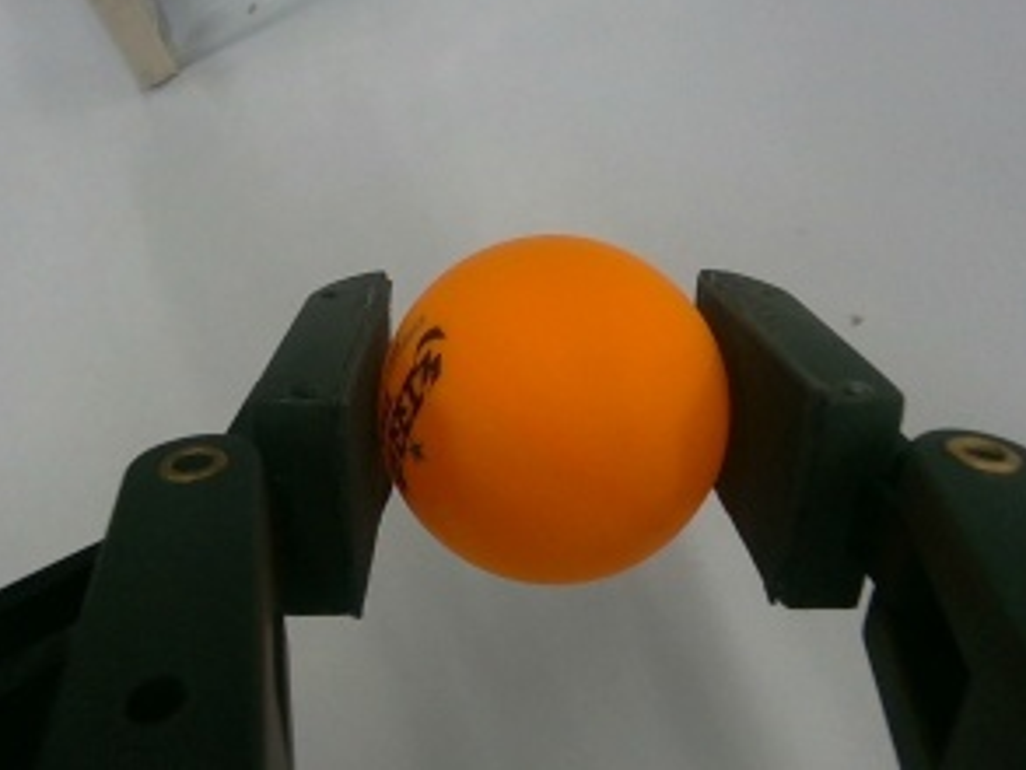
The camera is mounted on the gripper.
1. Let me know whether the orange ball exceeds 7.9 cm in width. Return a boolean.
False
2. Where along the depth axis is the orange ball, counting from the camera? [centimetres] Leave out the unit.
8.2
